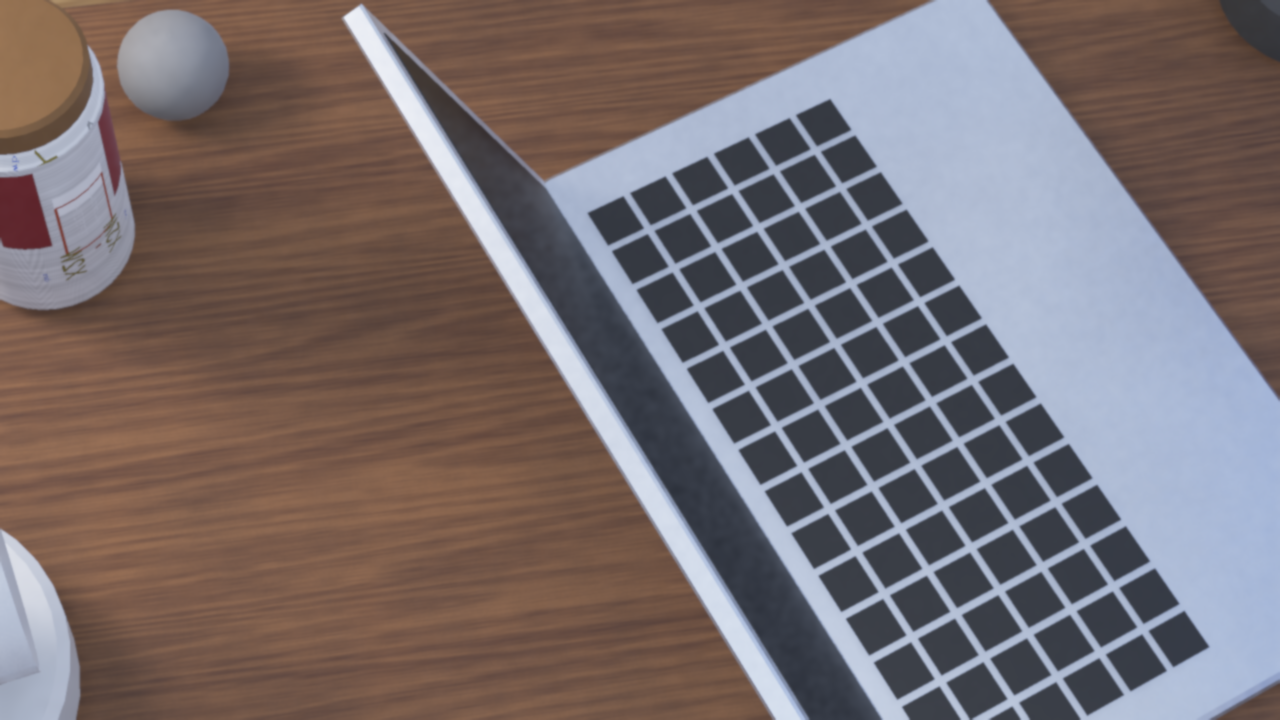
<question>How long would a straight line from the laptop at (901,382) to the ball at (173,65) be? In cm, please. Return JSON.</question>
<answer>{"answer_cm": 30.2}</answer>
<question>What's the camera depth reading for the ball at (173,65)? In cm, please. Return JSON.</question>
<answer>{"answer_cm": 101.6}</answer>
<question>Measure the surface at (750,255) to the surface at (1043,308), straight line. In cm, please. Return JSON.</question>
<answer>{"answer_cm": 11.5}</answer>
<question>How far back from the lens is the laptop at (901,382)? In cm, please. Return JSON.</question>
<answer>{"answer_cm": 100.6}</answer>
